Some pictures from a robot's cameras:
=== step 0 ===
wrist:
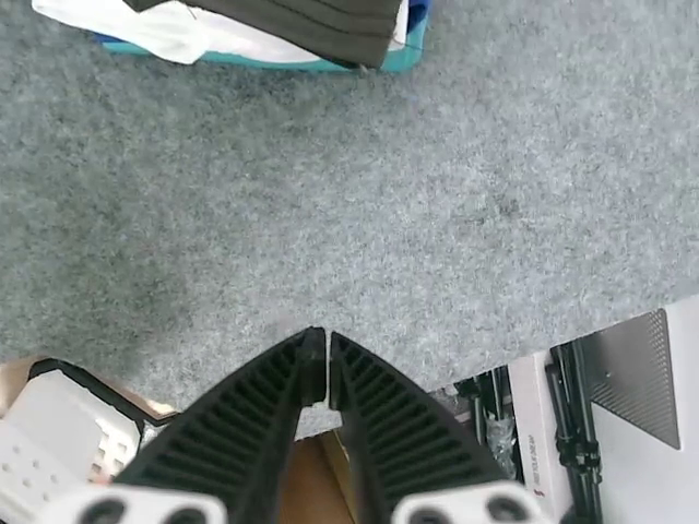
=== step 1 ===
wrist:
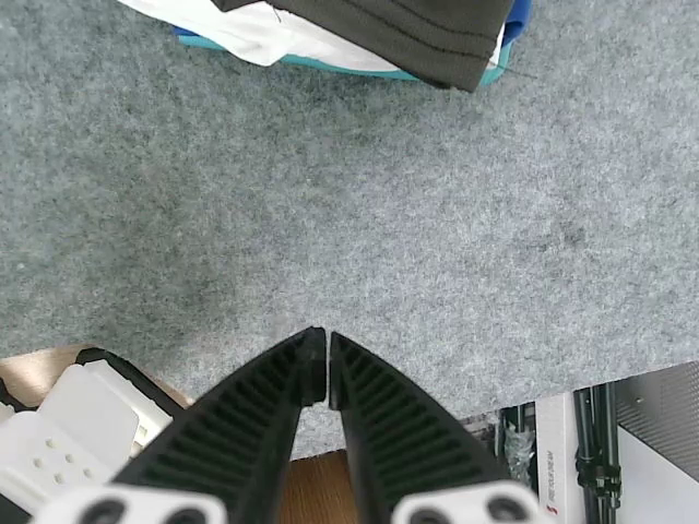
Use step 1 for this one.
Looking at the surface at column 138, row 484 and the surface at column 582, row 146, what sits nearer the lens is the surface at column 138, row 484.
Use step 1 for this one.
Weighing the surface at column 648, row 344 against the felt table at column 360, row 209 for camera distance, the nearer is the felt table at column 360, row 209.
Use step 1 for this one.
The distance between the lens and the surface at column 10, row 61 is 20.3 centimetres.
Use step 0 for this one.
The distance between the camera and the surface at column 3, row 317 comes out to 23.2 centimetres.
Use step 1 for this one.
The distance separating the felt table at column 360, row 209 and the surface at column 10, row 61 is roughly 16.4 centimetres.
